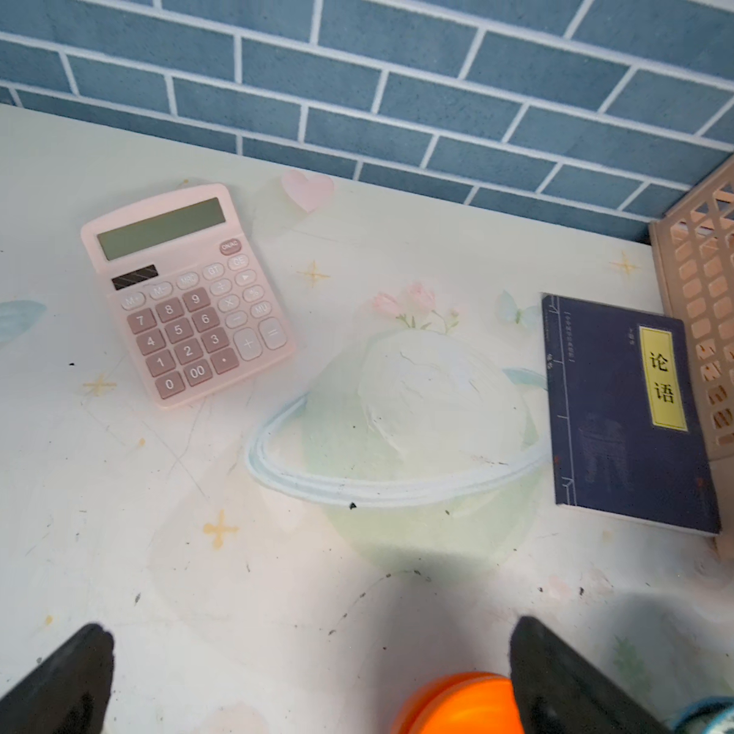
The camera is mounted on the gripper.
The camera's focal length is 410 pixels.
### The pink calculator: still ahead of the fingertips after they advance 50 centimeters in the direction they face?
No

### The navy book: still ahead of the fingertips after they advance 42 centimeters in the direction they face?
No

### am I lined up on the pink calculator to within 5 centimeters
No

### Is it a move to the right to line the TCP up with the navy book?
Yes

